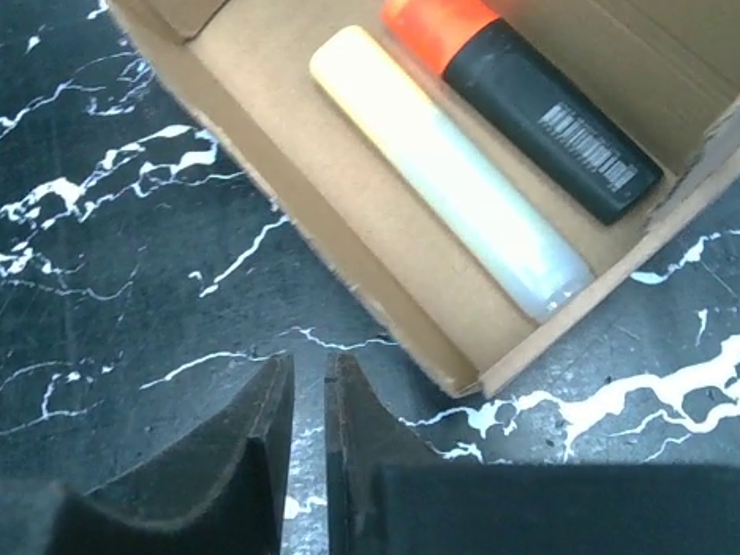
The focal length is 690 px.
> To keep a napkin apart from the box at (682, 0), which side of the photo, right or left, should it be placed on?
left
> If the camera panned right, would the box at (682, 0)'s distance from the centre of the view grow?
no
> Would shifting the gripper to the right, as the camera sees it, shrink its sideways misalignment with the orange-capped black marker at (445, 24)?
yes
